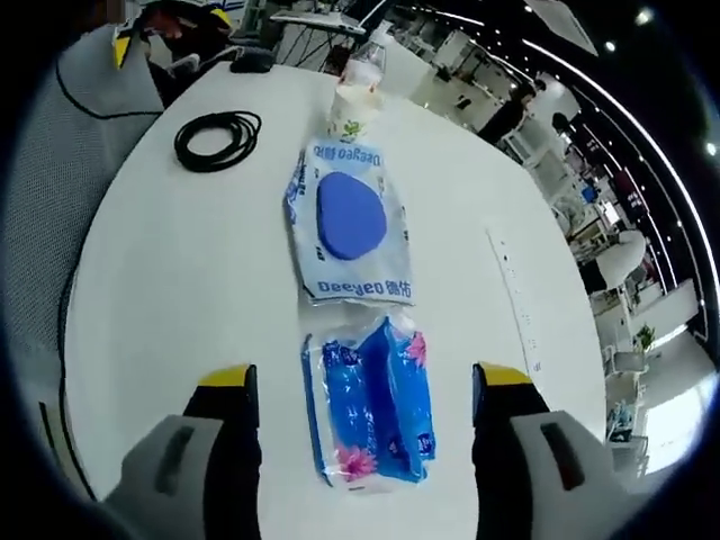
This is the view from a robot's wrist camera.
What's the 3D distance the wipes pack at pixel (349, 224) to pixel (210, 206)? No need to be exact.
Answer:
145mm.
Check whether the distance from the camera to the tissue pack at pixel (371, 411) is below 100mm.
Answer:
Nope.
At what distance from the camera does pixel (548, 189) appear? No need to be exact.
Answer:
1852mm.
